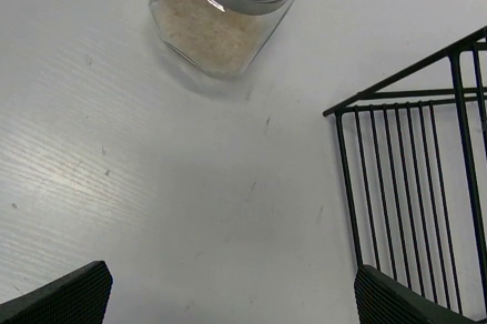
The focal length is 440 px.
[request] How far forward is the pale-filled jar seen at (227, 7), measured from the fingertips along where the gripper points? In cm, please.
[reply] 17.1
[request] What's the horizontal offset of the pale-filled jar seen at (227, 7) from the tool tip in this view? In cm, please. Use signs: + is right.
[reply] -0.7
